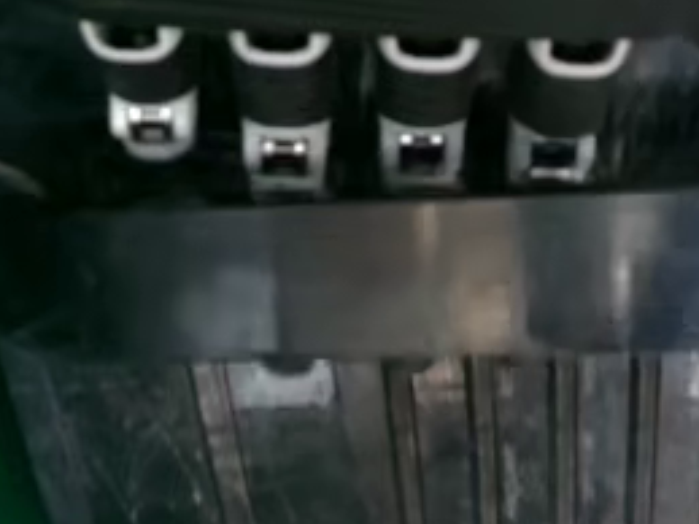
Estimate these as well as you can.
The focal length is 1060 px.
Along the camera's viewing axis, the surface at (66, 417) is 233 millimetres out.
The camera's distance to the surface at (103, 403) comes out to 229 millimetres.
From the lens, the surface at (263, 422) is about 228 millimetres away.
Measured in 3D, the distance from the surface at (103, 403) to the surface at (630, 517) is 121 millimetres.
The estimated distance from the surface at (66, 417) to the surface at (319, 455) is 58 millimetres.
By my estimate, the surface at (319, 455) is 231 millimetres from the camera.
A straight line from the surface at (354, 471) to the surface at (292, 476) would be 14 millimetres long.
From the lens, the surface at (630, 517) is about 234 millimetres away.
